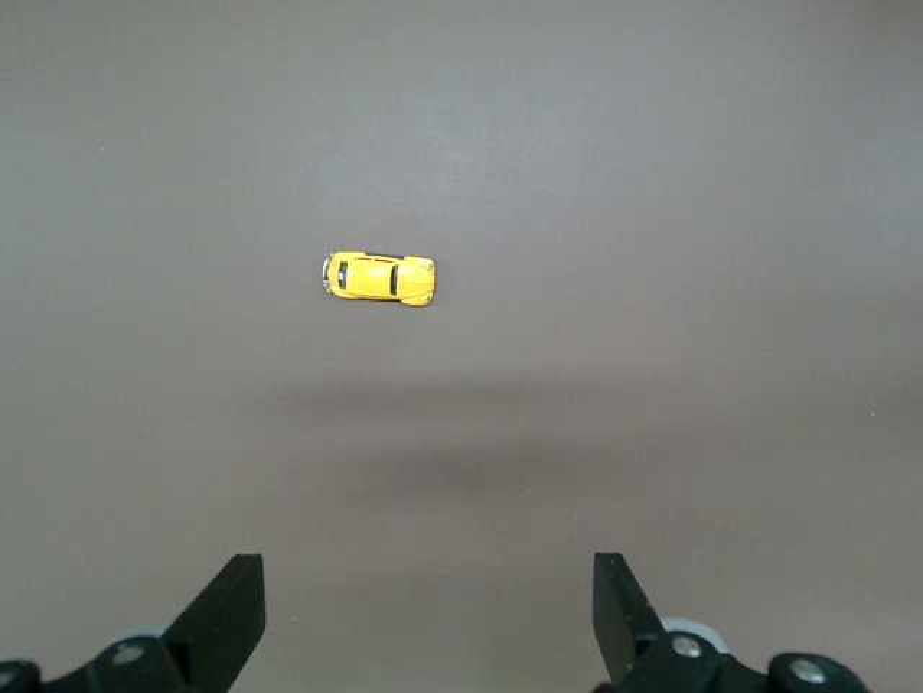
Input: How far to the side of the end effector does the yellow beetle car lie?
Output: left 0.075m
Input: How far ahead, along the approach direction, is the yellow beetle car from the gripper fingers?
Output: 0.394m
